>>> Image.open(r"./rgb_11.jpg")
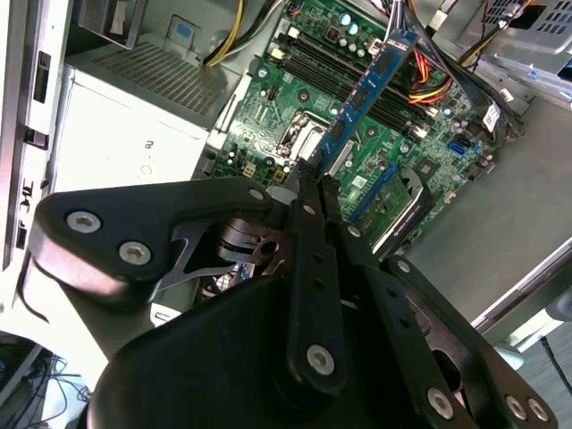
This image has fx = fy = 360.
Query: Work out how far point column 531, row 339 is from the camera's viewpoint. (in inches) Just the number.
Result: 20.3
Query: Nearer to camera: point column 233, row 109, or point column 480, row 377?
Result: point column 480, row 377
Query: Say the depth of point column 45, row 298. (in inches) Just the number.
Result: 2.8
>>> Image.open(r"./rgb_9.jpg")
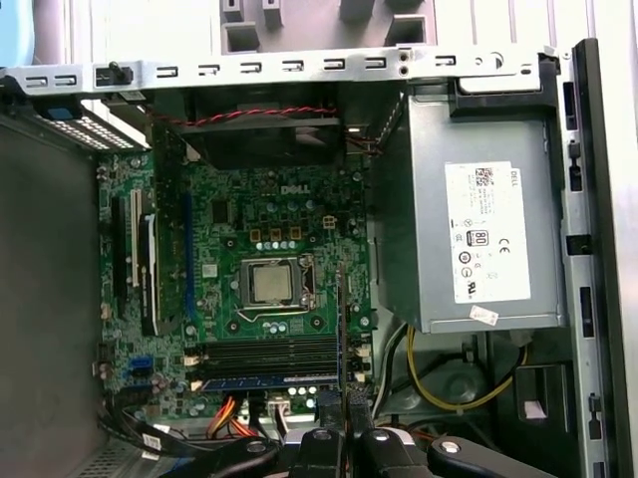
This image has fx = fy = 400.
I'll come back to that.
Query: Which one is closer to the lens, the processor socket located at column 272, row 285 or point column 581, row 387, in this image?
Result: point column 581, row 387
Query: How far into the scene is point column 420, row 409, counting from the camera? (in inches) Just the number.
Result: 14.2
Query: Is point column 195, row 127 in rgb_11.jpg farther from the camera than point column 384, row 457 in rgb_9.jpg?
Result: yes
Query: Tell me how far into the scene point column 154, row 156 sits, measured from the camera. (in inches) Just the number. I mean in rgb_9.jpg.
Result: 11.5
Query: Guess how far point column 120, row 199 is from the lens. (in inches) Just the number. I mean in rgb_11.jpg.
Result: 3.3
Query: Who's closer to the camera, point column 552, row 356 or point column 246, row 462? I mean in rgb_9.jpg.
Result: point column 246, row 462
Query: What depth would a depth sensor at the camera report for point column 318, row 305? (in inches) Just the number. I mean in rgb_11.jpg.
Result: 3.0
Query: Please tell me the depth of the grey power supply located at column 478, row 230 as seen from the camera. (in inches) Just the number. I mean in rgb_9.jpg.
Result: 8.6
